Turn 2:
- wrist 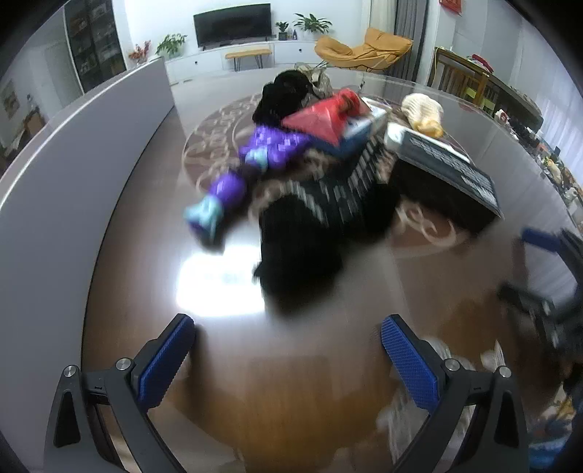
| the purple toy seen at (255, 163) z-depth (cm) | 15.4 |
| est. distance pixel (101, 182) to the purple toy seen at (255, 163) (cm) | 14.0 |
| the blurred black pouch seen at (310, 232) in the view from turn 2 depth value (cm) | 9.9 |
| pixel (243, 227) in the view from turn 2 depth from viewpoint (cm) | 15.1 |
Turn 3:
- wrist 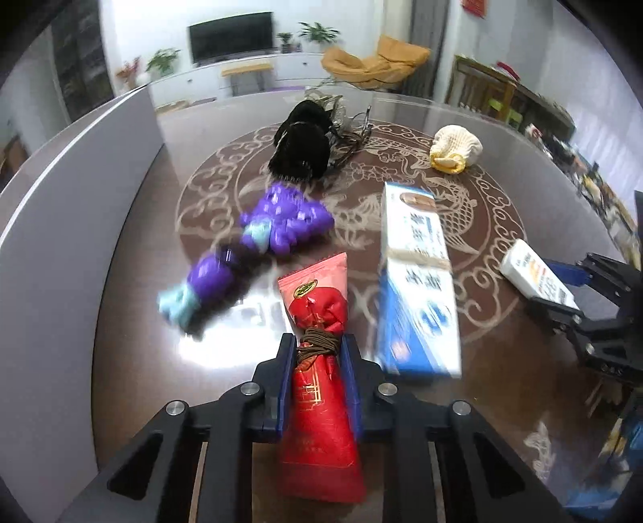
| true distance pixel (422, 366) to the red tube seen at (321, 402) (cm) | 5.1 |
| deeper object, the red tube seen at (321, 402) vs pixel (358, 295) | pixel (358, 295) |
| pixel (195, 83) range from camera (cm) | 165.8 |
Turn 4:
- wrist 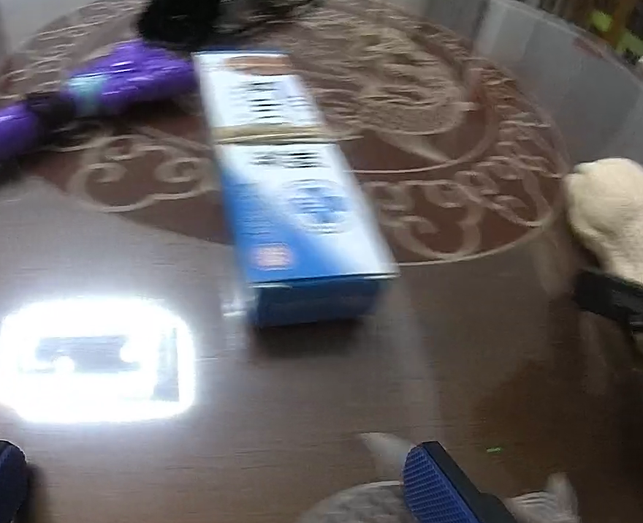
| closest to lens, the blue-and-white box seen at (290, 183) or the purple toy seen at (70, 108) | blue-and-white box |
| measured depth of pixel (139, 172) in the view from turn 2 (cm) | 19.5 |
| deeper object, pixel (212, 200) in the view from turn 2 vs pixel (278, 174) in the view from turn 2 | pixel (278, 174) in the view from turn 2 |
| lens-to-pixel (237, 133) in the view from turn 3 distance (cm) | 28.4 |
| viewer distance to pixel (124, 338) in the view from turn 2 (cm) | 11.0 |
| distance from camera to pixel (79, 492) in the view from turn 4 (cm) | 9.5 |
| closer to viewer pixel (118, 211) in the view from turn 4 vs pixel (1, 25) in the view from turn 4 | pixel (118, 211) in the view from turn 4 |
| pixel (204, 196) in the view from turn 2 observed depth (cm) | 16.8 |
